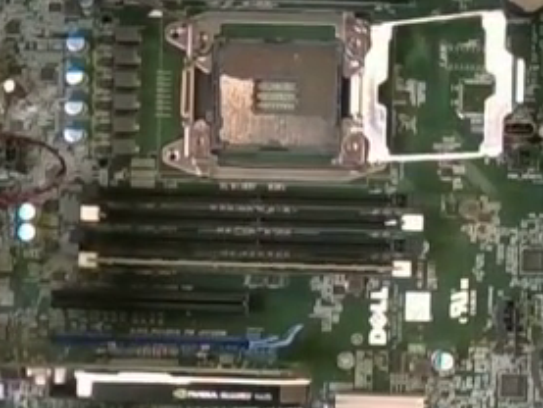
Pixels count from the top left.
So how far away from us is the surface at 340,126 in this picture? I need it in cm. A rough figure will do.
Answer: 36 centimeters
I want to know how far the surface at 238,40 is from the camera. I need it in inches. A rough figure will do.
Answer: 14 inches
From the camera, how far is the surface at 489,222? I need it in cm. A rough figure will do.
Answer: 37 centimeters
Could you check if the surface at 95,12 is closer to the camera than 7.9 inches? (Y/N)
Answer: N
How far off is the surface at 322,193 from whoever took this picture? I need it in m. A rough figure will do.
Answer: 0.36 meters
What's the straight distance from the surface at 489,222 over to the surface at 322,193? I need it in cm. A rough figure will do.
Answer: 8 centimeters
